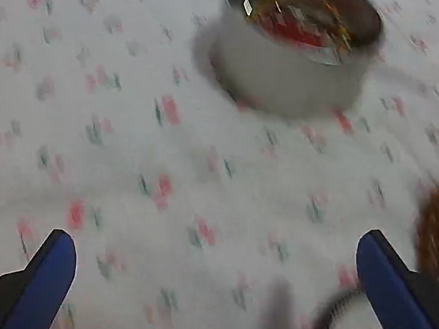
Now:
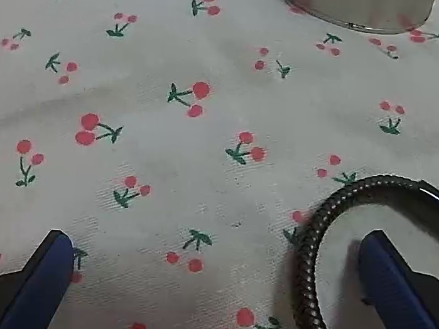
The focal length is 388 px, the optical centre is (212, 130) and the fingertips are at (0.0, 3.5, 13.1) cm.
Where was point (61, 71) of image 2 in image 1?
[50, 167]
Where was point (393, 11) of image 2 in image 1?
[324, 105]
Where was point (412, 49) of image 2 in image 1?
[340, 140]
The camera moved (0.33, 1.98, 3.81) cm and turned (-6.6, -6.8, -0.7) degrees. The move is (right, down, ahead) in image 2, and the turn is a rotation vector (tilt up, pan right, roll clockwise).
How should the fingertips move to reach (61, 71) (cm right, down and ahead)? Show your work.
Match in image 1: (50, 167)
Lens distortion: too large to triangulate
Estimated depth ≈ 14.3 cm
Right of the camera ≈ -5.9 cm
Down from the camera ≈ -2.3 cm
Offset = (right, down, depth) - fingertips = (-5.9, -2.3, 14.3) - (0.0, 3.5, 13.1) = (-5.9, -5.8, 1.2) cm
Between the fingers? no
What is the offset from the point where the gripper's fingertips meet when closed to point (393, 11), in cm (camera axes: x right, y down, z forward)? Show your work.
Match in image 1: (324, 105)
Lens distortion: too large to triangulate
Estimated depth ≈ 15.5 cm
Right of the camera ≈ 8.1 cm
Down from the camera ≈ -5.4 cm
Offset = (right, down, depth) - fingertips = (8.1, -5.4, 15.5) - (0.0, 3.5, 13.1) = (8.1, -8.9, 2.4) cm
Between the fingers? no
